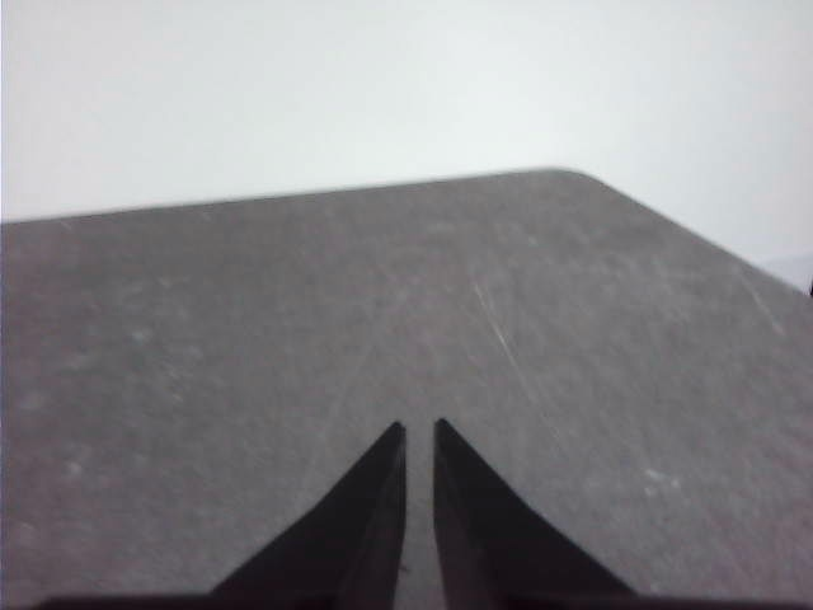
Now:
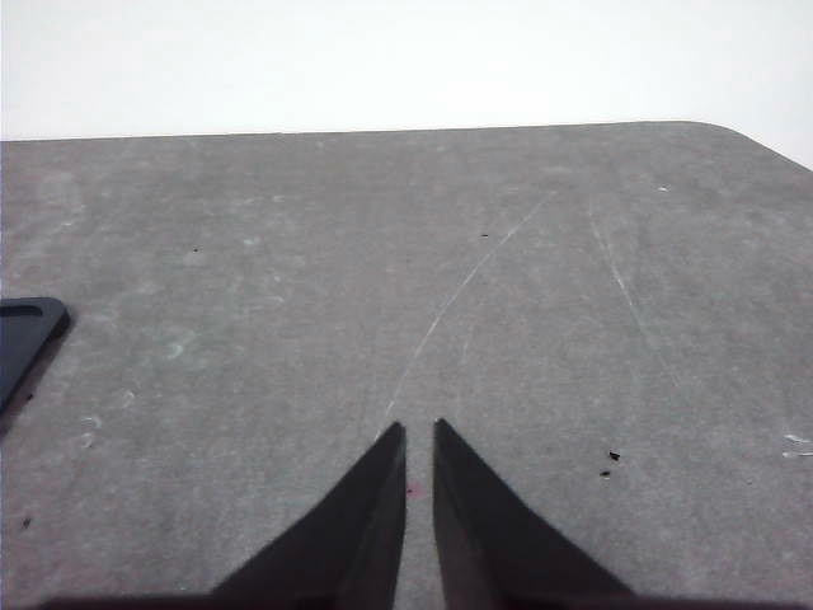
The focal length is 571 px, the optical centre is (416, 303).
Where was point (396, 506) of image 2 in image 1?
on the gripper
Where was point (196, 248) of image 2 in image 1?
[83, 349]
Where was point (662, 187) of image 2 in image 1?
[531, 238]
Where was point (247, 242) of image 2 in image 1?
[137, 335]
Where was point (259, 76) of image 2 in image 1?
[135, 154]
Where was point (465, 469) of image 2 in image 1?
on the gripper
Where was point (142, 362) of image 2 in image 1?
[39, 488]
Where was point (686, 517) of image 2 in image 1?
hidden
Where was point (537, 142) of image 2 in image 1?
[419, 200]
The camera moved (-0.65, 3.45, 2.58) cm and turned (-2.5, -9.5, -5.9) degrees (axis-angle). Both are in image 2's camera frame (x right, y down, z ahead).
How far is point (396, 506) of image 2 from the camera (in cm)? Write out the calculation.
Match in image 1: it moves with the camera, so can't triangulate
Estimated depth ≈ 10.1 cm
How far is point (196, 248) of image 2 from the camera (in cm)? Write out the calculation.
Match in image 1: (83, 349)
Lens distortion: small
Corrected for the turn = (83, 349) rotated by (2.5, 9.5, 5.9) degrees = (198, 294)
Parallax in y = 294 − 248 = 46 px
Pixels from centre = 294 − 303 = -9 px
Depth = (focal length × move down − pixels from centre × move ahead) / parallax = (571 × 3.45 − (-9) × 2.58) / 46 = (1969.95 − (-23.22)) / 46 = 1993.17 / 46 = 43.3 cm
